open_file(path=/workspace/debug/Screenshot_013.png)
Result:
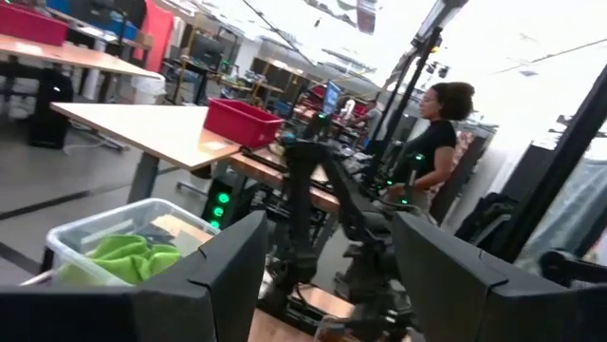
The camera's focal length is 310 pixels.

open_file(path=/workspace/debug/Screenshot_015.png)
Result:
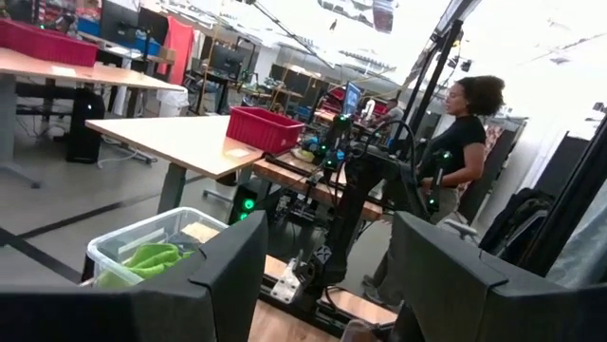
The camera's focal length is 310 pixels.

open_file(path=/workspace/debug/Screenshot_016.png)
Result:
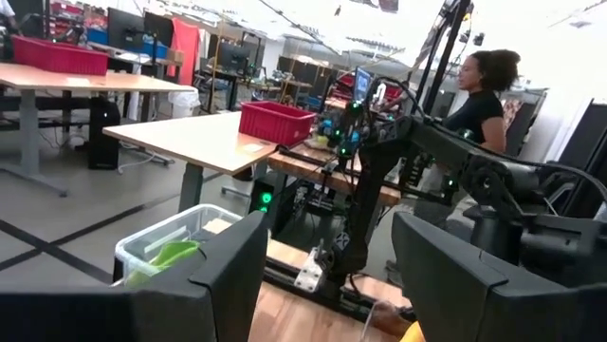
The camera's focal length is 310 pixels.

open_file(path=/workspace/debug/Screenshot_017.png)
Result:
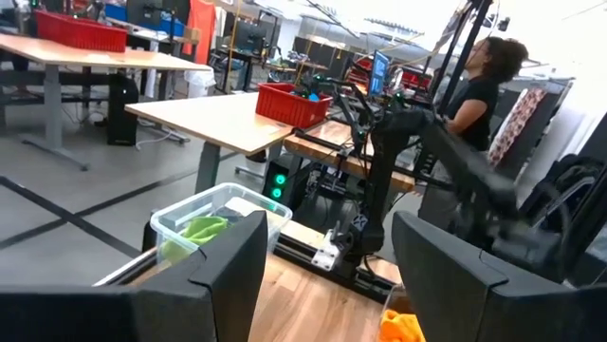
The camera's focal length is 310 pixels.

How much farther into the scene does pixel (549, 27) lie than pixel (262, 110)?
Estimated 7.5 ft.
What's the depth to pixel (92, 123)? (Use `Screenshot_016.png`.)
It's about 9.9 ft away.
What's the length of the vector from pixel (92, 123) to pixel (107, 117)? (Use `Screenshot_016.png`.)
It's about 0.5 ft.
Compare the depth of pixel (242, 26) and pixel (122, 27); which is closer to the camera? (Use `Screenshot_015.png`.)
It's pixel (122, 27).
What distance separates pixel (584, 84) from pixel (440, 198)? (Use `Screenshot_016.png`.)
I'd say 13.1 ft.
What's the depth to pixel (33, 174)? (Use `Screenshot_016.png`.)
I'd say 8.5 ft.
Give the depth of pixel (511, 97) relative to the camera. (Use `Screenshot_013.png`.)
It's 15.5 ft away.
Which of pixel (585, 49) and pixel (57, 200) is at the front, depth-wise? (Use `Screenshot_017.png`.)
That's pixel (57, 200).
